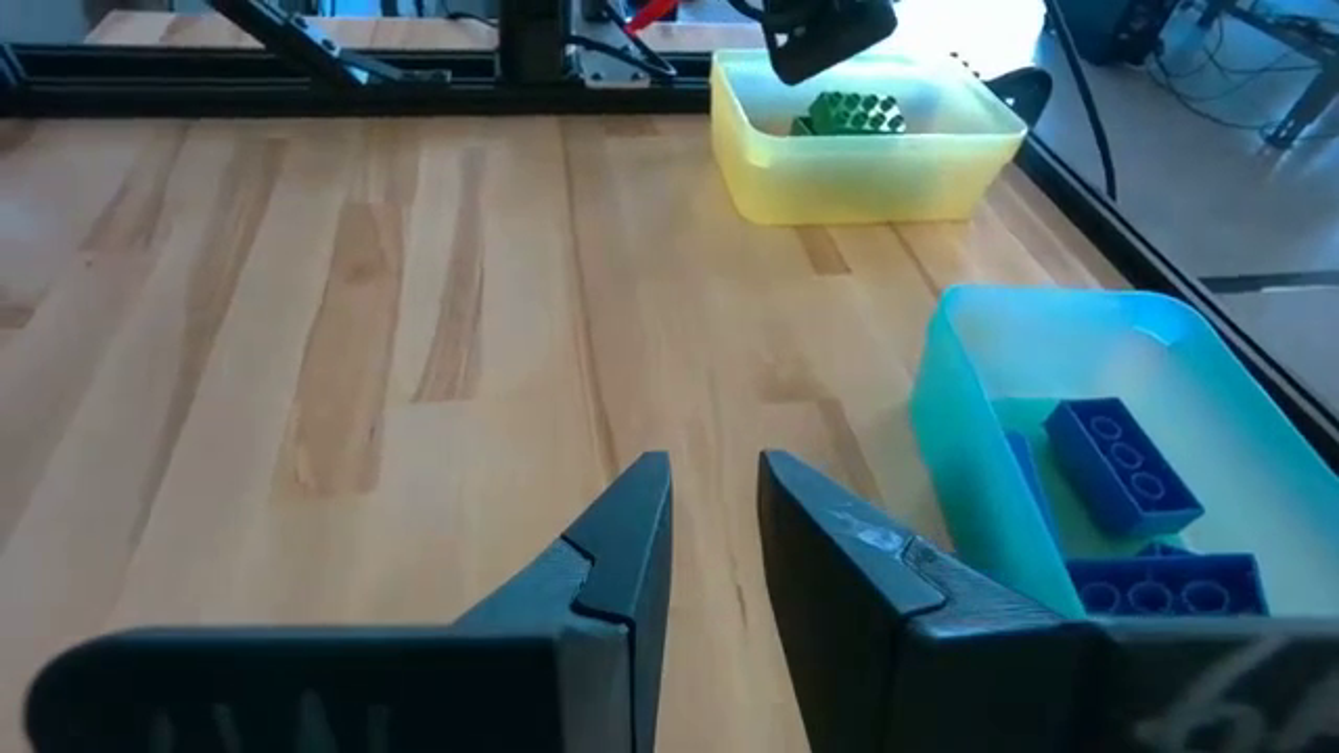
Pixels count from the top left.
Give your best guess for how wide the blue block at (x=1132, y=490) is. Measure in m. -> around 0.043 meters
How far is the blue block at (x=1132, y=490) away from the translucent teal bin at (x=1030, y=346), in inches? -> around 3.1 inches
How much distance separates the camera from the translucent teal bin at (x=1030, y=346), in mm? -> around 329 millimeters
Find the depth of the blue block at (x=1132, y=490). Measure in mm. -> around 292 millimeters
